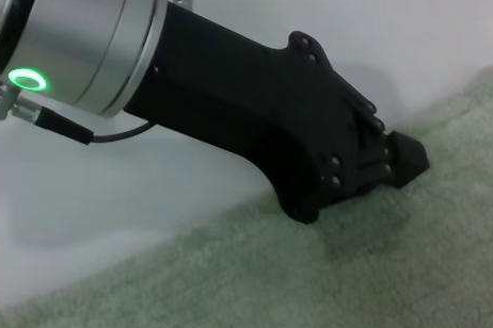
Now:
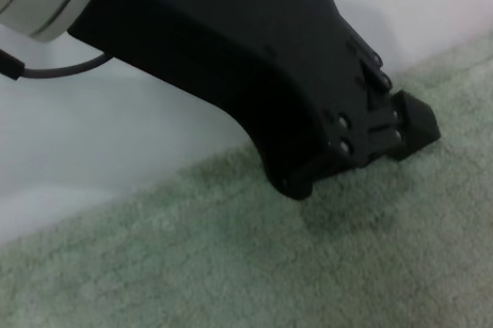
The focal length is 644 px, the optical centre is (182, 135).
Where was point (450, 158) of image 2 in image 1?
[430, 197]
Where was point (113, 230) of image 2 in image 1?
[160, 268]
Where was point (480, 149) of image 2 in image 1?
[455, 189]
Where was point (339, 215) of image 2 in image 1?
[339, 249]
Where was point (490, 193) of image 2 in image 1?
[463, 225]
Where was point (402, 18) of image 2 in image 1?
[392, 81]
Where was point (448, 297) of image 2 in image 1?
[428, 311]
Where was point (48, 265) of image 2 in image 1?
[111, 298]
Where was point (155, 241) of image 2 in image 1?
[193, 275]
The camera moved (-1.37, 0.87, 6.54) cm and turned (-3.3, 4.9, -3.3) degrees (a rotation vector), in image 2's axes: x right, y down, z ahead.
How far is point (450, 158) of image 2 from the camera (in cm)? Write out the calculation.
Match in image 1: (430, 197)
Lens distortion: small
Corrected for the turn = (430, 197) rotated by (3.3, -4.9, 3.3) degrees = (365, 171)
Disparity in x = 365 − 450 = -85 px
Pixels from centre = 365 − 182 = 183 px
Depth = (focal length × move right − pixels from centre × move ahead) / disparity = (644 × (-1.37) − 183 × 6.54) / (-85) = (-882.28 − 1196.82) / (-85) = -2079.1 / (-85) = 24.5 cm
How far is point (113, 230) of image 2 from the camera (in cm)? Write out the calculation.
Match in image 1: (160, 268)
Lens distortion: small
Corrected for the turn = (160, 268) rotated by (3.3, -4.9, 3.3) degrees = (99, 227)
Disparity in x = 99 − 113 = -14 px
Pixels from centre = 99 − 182 = -83 px
Depth = (focal length × move right − pixels from centre × move ahead) / disparity = (644 × (-1.37) − (-83) × 6.54) / (-14) = (-882.28 − (-542.82)) / (-14) = -339.46 / (-14) = 24.2 cm
